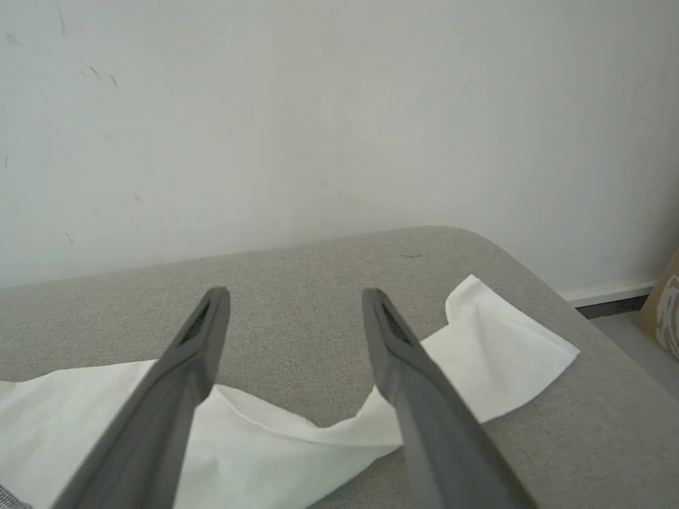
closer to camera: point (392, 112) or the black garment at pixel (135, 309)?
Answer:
no black garment in this image
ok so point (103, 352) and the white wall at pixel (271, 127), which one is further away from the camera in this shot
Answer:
the white wall at pixel (271, 127)
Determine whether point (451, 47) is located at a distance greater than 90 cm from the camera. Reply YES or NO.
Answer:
NO
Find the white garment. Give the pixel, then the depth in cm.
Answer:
(59, 417), 20.4 cm
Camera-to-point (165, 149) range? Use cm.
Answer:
43.2 cm
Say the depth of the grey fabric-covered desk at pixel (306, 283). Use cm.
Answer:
34.1 cm
